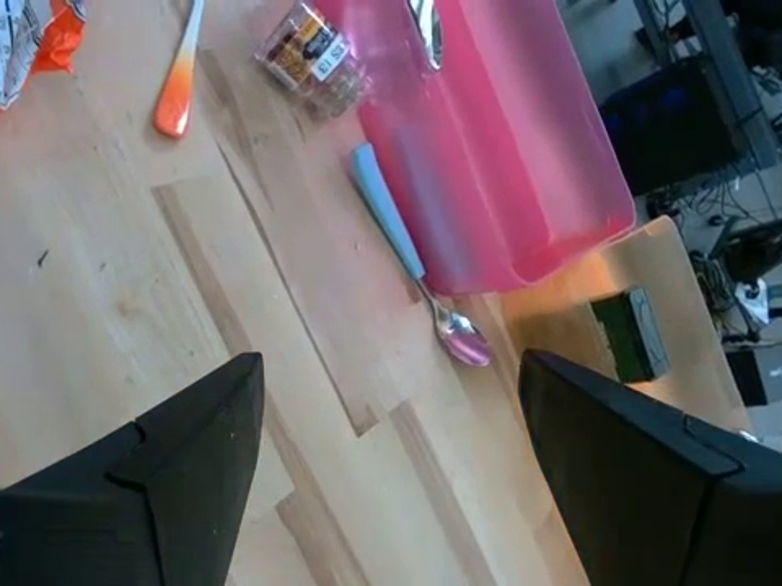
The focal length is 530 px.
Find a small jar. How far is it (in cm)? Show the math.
Pixel: (303, 54)
Endpoints: (292, 91), (343, 36)
Span in pixels = √((343 - 292)² + (91 - 36)²) = 75 px
Real span ≈ 3.9 cm
Distance from the camera = focal length × real span / span in pixels = 530 × 3.9 / 75 = 27.6 cm
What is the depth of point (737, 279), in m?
2.98
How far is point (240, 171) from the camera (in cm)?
27.3
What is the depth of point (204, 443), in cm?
7.3
